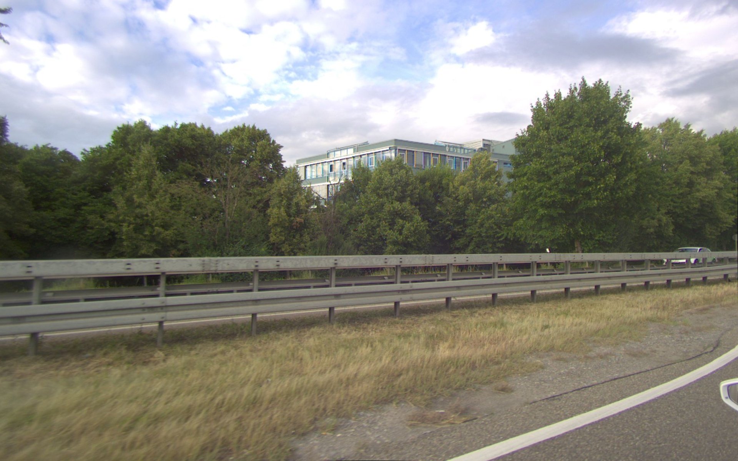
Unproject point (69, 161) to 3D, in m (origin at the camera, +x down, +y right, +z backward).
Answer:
(-5.30, -23.27, -29.10)

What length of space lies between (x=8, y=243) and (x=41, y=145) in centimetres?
959

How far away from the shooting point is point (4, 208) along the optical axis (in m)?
20.7

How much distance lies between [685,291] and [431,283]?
7.84m

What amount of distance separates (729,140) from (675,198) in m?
14.2

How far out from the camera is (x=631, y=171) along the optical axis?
25916 mm

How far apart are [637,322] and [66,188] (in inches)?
1296

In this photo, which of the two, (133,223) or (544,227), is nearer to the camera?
(133,223)

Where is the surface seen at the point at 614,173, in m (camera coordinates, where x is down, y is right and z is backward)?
(-4.04, 17.14, -26.74)

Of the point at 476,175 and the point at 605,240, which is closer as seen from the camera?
the point at 605,240

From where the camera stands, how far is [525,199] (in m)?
29.0

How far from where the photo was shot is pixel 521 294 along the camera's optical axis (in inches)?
387

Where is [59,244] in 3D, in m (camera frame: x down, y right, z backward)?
(0.69, -20.34, -24.68)

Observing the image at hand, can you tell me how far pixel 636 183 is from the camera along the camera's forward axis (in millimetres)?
27797

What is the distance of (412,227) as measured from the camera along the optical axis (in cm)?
3303

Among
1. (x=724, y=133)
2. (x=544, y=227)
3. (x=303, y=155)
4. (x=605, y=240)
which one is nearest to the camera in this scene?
(x=544, y=227)

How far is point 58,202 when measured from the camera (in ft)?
83.8

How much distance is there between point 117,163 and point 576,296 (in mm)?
30256

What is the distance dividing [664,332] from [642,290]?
17.0 feet

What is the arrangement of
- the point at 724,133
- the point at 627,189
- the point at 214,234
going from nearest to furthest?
the point at 214,234 → the point at 627,189 → the point at 724,133

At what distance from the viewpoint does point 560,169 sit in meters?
26.1

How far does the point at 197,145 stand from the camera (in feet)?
102

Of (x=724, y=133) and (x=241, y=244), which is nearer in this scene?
(x=241, y=244)
